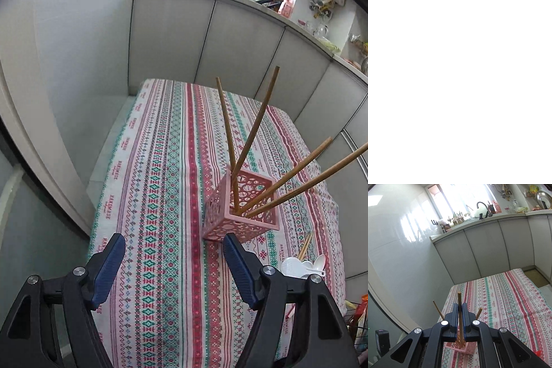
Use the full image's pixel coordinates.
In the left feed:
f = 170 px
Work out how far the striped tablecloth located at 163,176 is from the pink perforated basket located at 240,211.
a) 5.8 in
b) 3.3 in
a)
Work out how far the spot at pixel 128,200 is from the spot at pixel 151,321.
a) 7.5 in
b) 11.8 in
a)
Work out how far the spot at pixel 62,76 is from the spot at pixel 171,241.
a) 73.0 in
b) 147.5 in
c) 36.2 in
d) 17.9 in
d)
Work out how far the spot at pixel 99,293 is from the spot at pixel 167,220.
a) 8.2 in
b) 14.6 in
a)
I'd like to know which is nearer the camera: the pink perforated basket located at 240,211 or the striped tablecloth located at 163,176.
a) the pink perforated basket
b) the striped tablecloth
a)
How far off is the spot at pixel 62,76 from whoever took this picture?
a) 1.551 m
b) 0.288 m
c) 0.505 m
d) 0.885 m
b)
